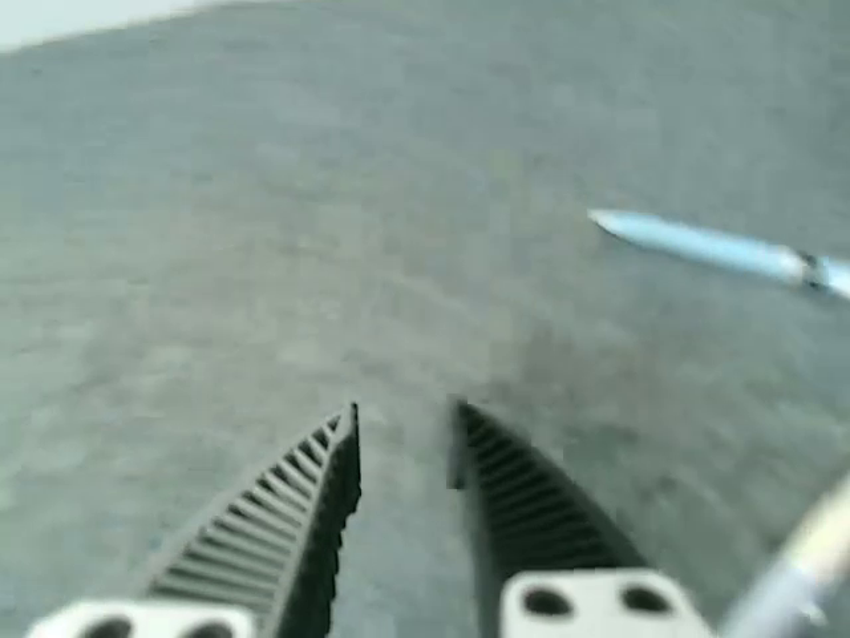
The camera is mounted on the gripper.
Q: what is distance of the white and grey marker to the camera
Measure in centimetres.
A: around 22.5 centimetres
